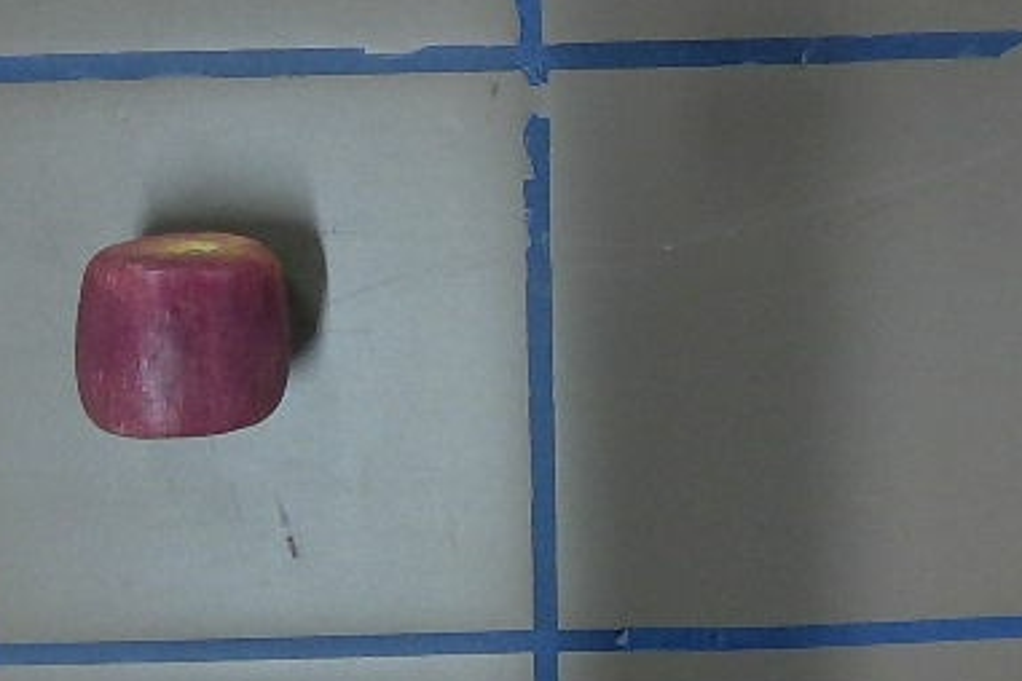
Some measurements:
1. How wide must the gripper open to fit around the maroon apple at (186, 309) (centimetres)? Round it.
7 cm
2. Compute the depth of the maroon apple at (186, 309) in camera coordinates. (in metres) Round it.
0.42 m
